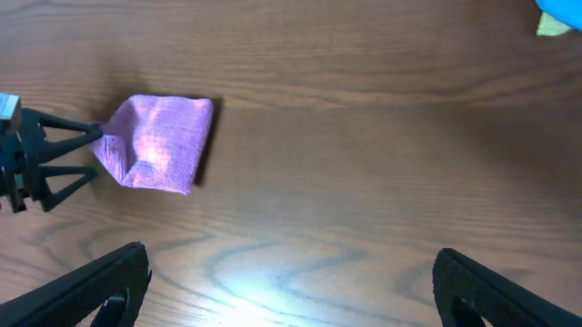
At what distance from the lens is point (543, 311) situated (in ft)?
0.198

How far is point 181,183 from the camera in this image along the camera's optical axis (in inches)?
15.28

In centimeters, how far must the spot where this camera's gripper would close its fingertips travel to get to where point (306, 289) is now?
27.4

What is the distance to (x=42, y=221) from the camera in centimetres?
46.6

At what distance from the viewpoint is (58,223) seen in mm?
456

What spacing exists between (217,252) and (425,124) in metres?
0.303

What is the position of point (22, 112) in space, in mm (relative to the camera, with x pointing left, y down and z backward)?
(293, -55, -322)

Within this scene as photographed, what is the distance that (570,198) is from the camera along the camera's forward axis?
299 mm

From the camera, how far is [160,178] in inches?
15.40

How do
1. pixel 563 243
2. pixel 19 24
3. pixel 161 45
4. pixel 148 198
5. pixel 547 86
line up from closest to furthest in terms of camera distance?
pixel 563 243 → pixel 547 86 → pixel 148 198 → pixel 161 45 → pixel 19 24

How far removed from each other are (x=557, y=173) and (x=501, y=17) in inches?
7.83

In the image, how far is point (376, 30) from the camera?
0.398 meters

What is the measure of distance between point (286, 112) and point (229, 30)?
0.575 feet

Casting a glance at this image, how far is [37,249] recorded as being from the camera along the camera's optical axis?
0.455 metres

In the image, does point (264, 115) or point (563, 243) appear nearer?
point (563, 243)

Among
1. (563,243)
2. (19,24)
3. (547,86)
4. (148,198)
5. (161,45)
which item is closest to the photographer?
(563,243)

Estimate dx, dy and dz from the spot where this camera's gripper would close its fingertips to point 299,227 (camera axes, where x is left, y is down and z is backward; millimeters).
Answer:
(-14, 45, -267)

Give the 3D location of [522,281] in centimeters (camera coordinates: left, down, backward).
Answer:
(-23.6, 12.0, -29.4)

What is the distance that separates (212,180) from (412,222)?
0.259 m

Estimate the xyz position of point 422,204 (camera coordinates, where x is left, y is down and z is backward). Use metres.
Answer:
(-0.152, 0.048, -0.333)

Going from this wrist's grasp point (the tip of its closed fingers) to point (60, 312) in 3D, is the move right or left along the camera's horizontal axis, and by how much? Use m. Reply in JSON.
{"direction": "left", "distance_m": 0.048}

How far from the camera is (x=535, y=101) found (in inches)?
12.94

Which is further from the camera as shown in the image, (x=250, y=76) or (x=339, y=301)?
(x=250, y=76)

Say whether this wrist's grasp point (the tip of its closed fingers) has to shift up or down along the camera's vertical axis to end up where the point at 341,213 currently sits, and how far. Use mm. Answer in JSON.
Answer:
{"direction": "down", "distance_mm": 26}

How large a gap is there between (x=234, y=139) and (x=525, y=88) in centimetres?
36.0

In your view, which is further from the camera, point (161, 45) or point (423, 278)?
point (161, 45)

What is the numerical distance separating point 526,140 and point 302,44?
300 mm
